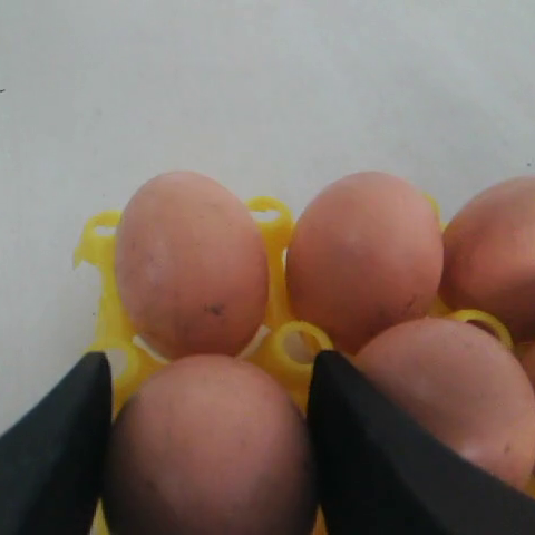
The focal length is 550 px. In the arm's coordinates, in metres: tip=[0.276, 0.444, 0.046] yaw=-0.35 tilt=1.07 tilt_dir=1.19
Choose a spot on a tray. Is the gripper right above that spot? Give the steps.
Tray: pixel (104, 239)
Going straight down, the gripper lands at: (212, 390)
Error right in the image: about -0.032 m
Error up in the image: about 0.059 m
Image right, in the arm's axes = (cos(yaw), sin(yaw)) = (cos(-0.35), sin(-0.35)) = (0.939, -0.343)
Image up, in the arm's axes = (-sin(yaw), cos(yaw)) = (0.343, 0.939)
Move = error right * image right + error up * image up = -0.032 * (0.939, -0.343) + 0.059 * (0.343, 0.939) = (-0.010, 0.066) m
Goal = tip + move = (0.276, 0.444) + (-0.010, 0.066) = (0.266, 0.510) m
Length of the move = sqrt((-0.010)^2 + 0.066^2) = 0.067 m
Lined up (within 0.02 m)? 0.067 >= 0.02, so no
